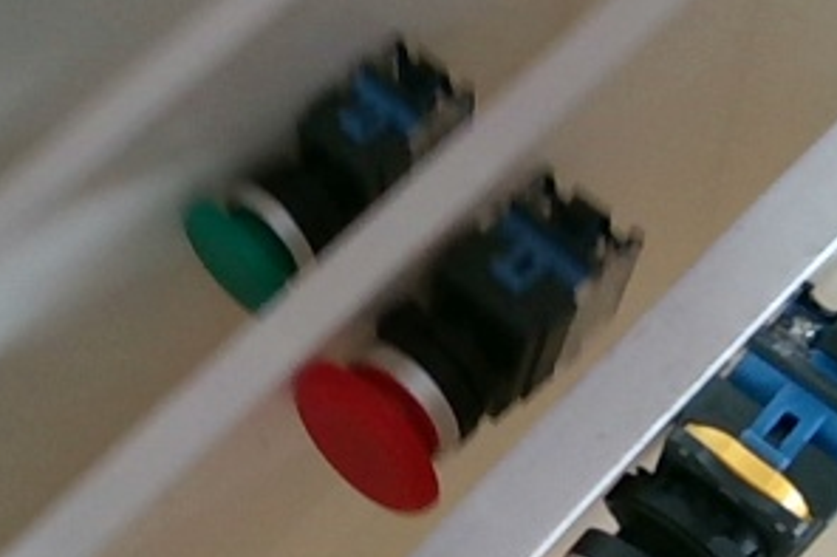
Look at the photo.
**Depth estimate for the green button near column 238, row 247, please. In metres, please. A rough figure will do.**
The depth is 0.28 m.

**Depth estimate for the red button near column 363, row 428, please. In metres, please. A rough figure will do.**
The depth is 0.22 m.

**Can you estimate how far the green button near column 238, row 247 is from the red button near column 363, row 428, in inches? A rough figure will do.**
Approximately 3 in.

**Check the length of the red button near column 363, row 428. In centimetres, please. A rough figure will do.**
Estimated 4 cm.

